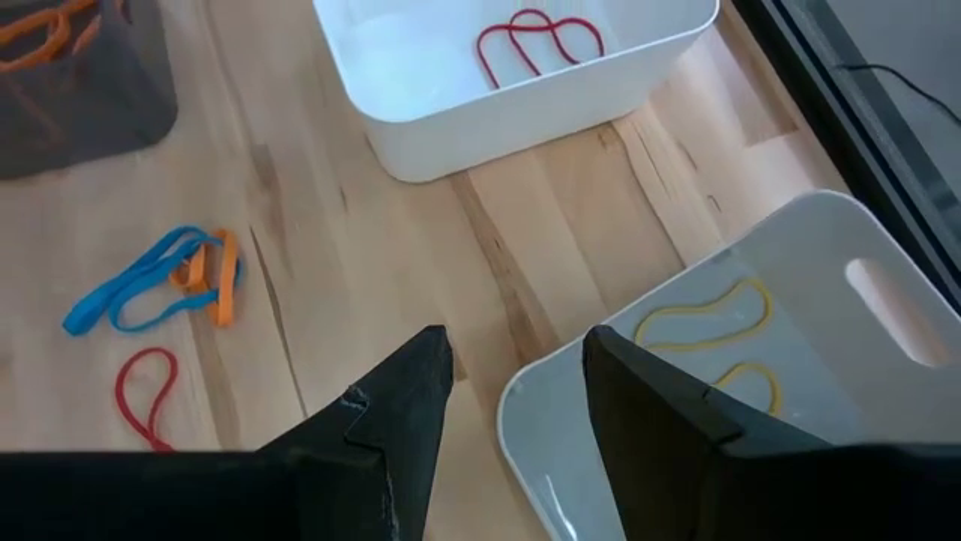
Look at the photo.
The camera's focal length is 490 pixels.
<question>how far is the white basket at <448, 122> off the gripper centerline, left or right (inches)? Round it.</question>
<answer>The sideways correction needed to align the end effector with the white basket at <448, 122> is 1 inch left.</answer>
<question>Say how the jaws should travel, in their own frame, to arrive at the dark translucent basket at <87, 105>. (Unit: inches) Round it.</question>
<answer>In the tool frame, the dark translucent basket at <87, 105> is offset from the fingertips by 8 inches left, 2 inches up and 6 inches forward.</answer>
<question>With 8 inches more along my pointing direction, would I still be short of the white basket at <448, 122>?</question>
<answer>no</answer>
